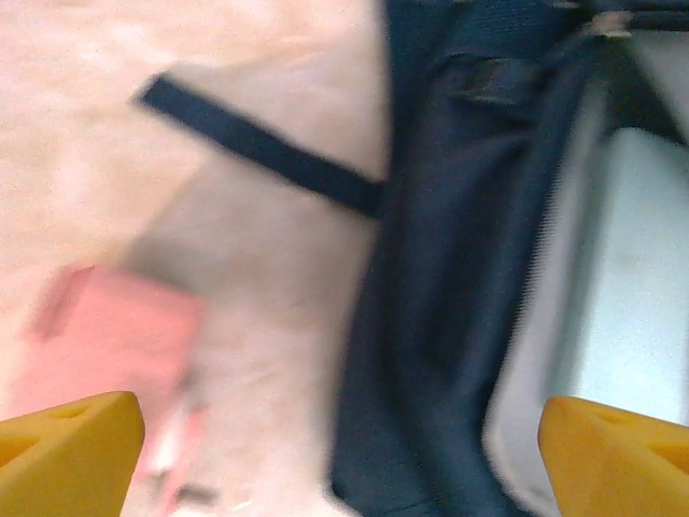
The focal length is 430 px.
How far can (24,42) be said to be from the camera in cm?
23.2

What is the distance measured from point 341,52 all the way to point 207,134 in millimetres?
110

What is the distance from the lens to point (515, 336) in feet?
0.583

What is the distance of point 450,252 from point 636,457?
0.135 m

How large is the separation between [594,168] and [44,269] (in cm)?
29.9

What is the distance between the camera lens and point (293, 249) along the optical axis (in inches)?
9.82

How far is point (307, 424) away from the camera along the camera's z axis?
23.2cm

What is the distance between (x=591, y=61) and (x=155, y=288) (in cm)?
23.3

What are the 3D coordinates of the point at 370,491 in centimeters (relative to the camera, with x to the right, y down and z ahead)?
(1.6, 10.9, 20.1)

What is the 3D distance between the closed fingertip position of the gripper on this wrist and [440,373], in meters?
0.098

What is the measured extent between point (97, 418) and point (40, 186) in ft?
0.633

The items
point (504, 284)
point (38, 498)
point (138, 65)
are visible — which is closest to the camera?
point (38, 498)

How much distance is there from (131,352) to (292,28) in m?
0.226

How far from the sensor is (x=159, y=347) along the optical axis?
0.171 metres

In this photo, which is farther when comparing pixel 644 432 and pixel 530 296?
pixel 530 296

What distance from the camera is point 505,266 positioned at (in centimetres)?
18.3

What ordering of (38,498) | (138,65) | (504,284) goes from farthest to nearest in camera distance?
(138,65) → (504,284) → (38,498)

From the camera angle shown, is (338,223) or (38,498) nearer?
(38,498)

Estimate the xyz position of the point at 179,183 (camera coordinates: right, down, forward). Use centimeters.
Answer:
(-9.0, -4.4, 24.0)

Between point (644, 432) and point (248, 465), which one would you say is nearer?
point (644, 432)

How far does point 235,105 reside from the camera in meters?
0.258

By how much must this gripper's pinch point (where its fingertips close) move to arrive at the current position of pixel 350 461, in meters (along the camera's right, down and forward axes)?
(0.005, 0.062, 0.110)

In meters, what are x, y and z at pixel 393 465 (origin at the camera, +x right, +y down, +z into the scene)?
(0.026, 0.093, 0.192)

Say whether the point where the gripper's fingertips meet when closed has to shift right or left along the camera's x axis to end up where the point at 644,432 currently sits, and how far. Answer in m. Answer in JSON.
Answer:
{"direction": "right", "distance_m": 0.053}

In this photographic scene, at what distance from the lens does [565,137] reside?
7.87 inches

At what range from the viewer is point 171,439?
176 mm

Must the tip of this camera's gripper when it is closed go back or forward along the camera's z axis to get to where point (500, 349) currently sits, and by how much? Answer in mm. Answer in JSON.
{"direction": "forward", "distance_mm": 85}
